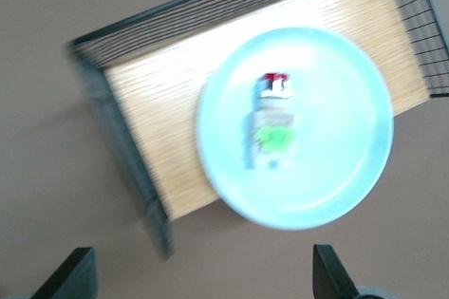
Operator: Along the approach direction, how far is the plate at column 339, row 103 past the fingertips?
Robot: roughly 0.20 m
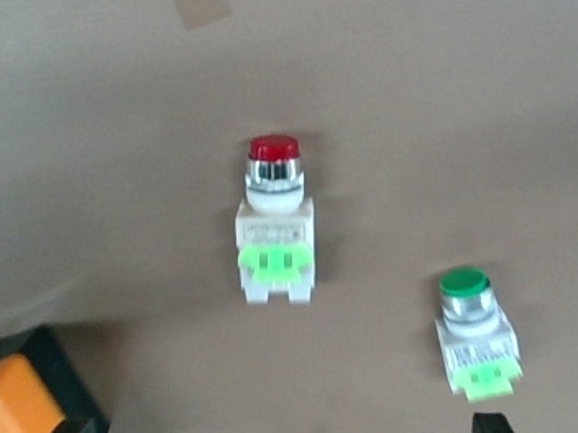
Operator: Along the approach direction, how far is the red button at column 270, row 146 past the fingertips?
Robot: roughly 0.14 m
